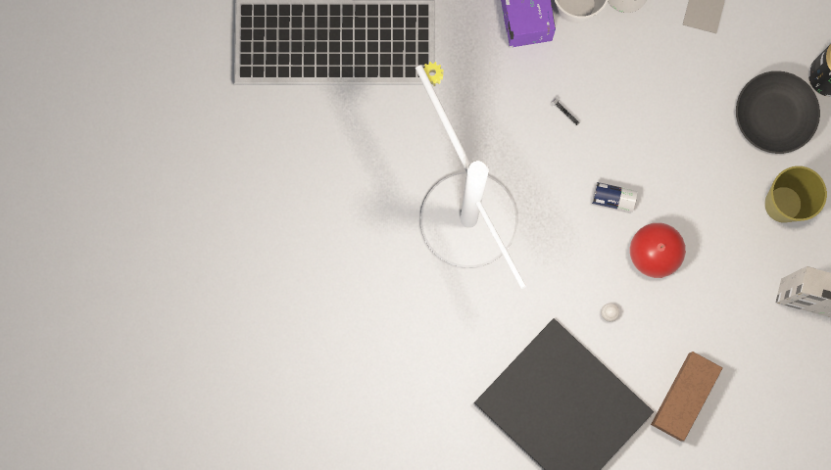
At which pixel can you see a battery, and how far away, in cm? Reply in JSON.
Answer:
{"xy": [614, 197], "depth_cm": 245.9}

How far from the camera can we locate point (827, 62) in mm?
2395

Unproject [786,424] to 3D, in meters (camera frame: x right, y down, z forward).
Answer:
(0.542, 0.277, 2.447)

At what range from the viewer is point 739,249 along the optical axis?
2.481 meters

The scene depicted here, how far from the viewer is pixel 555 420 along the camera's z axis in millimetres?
2426

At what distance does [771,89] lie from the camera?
8.221 feet

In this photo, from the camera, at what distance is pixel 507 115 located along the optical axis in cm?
250.9

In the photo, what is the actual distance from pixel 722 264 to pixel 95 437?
958 mm

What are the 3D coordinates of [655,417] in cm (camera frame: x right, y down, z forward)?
(34.9, 26.6, 244.1)

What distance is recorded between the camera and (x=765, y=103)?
2.505 metres

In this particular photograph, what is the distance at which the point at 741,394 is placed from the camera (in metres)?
2.454

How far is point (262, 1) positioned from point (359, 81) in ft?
0.629

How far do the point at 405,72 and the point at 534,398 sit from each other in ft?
1.708

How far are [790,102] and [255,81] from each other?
0.801m

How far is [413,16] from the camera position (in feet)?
8.253
